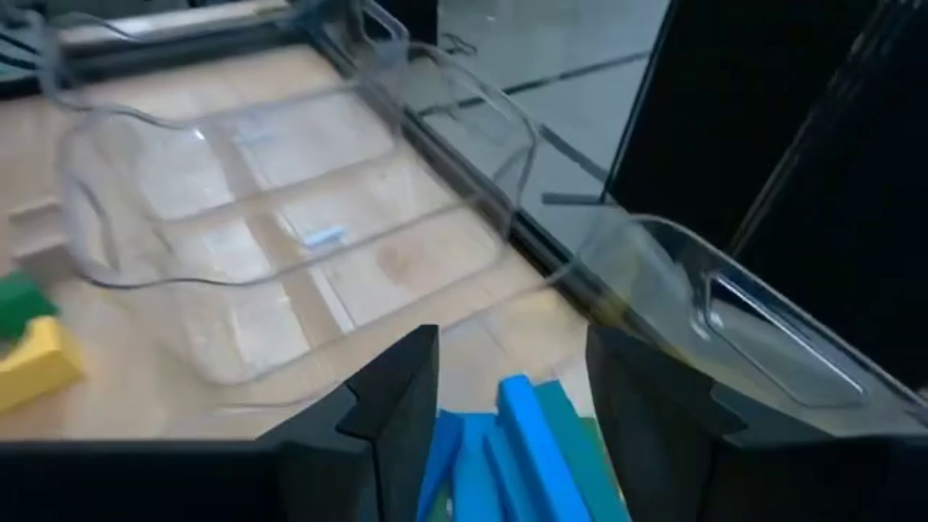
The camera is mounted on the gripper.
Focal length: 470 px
Moving straight at a fixed speed, which of the blue block @ column 537, row 451 or the green block @ column 26, row 305 would take the camera fewer seconds to touch?
Options: the green block | the blue block
the blue block
Flicking between left and right images of a stereo camera here, which would appear to jump more: the green block @ column 26, row 305 or the blue block @ column 537, row 451?
Options: the blue block | the green block
the blue block
Would moving the blue block @ column 537, row 451 leftward in the camera view bring it horizontally closer to the green block @ column 26, row 305?
Options: no | yes
yes
If the blue block @ column 537, row 451 tows the green block @ column 26, row 305 behind it, which way is the pair heading in the image, left or right?
Options: right | left
right
